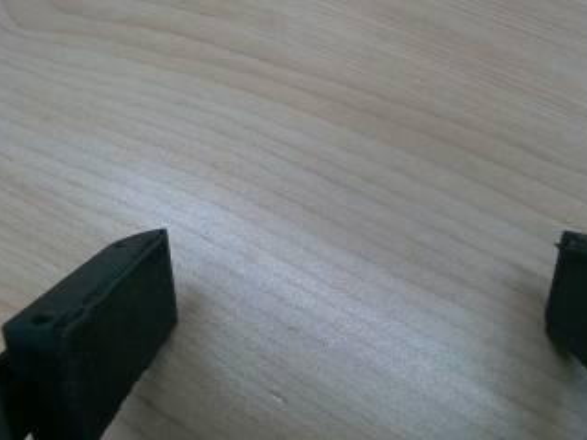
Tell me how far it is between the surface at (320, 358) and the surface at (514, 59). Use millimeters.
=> about 118 millimeters
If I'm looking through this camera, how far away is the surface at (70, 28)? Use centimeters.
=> about 15.3 centimeters
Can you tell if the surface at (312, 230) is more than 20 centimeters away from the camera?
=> nope
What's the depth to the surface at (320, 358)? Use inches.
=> about 3.8 inches
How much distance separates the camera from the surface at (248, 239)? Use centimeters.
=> about 11.1 centimeters
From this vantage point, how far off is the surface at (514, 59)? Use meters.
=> about 0.131 meters
